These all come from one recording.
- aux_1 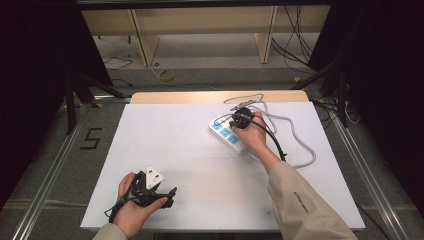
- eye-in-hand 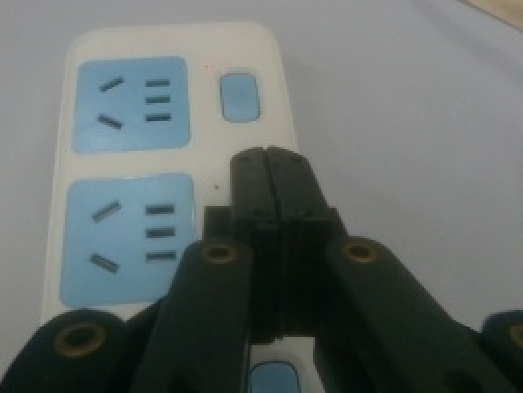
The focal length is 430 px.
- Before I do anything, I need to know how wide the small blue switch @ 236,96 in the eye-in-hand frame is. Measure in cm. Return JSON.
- {"answer_cm": 1.2}
